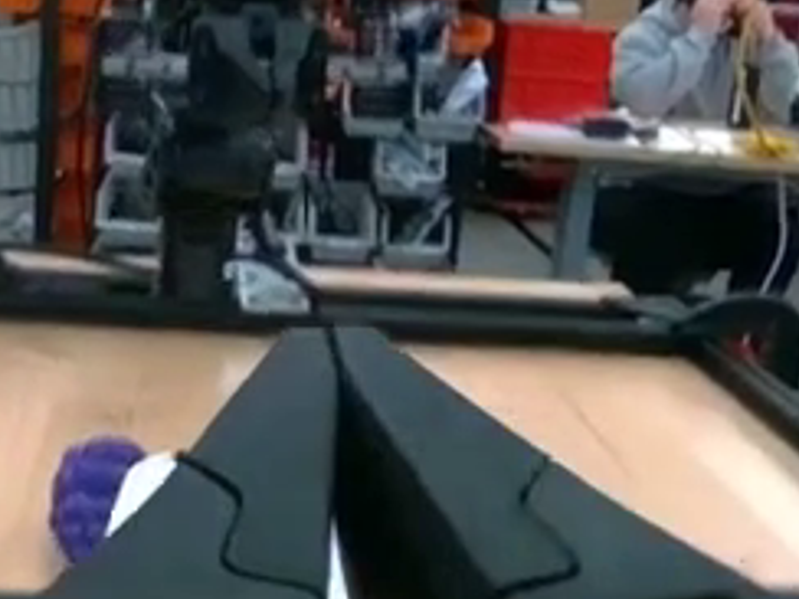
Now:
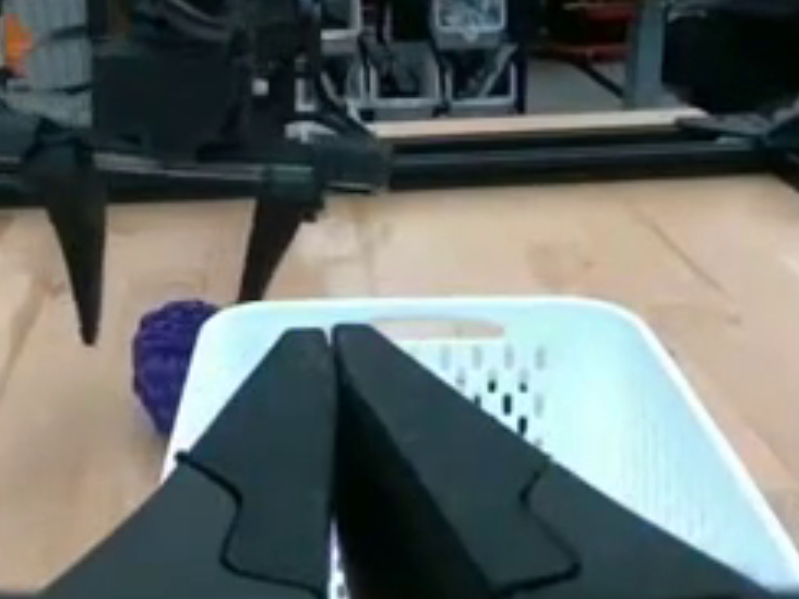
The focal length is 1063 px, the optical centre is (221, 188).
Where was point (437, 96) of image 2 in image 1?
[372, 238]
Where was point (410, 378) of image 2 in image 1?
on the gripper
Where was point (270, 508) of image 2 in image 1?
on the gripper
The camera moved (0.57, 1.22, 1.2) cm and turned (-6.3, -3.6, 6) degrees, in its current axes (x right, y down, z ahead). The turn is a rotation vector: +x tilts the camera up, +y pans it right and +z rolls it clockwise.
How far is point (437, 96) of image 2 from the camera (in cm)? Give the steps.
Match in image 1: (372, 238)
Lens distortion: small
With the camera's turn undone = (372, 238) rotated by (6.3, 3.6, -6) degrees = (439, 101)
Shift in y = 101 - 96 = 5 px, too small to triangulate
Estimated depth: about 243.1 cm
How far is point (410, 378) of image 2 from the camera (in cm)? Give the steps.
Match in image 1: it moves with the camera, so can't triangulate
Estimated depth: about 8.9 cm
